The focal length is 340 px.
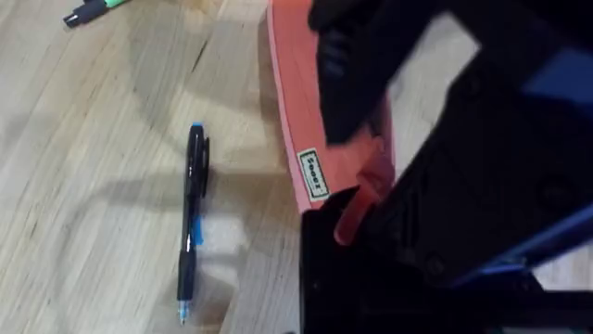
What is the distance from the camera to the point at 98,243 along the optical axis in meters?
0.241

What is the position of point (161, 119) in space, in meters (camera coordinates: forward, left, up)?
(0.262, 0.102, 0.040)

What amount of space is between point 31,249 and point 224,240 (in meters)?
0.131

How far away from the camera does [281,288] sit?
26.0 centimetres

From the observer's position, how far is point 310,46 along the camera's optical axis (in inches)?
7.67

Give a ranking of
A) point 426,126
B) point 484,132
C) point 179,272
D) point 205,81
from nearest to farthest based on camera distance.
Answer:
point 484,132, point 179,272, point 205,81, point 426,126

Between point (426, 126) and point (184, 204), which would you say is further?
point (426, 126)

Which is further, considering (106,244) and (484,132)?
(106,244)

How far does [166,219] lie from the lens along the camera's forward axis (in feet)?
0.826

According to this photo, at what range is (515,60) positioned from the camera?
73 mm

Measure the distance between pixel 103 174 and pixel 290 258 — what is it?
0.502 feet

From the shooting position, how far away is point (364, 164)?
163 millimetres

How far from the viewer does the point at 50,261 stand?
234mm

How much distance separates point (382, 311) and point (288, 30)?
173 mm

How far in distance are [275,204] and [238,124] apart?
0.071m

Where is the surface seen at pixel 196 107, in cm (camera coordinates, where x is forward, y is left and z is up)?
(26.8, 7.7, 5.0)

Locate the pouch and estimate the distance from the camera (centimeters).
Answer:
(296,110), 20.9 centimeters

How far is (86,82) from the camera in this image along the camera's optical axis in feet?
0.837
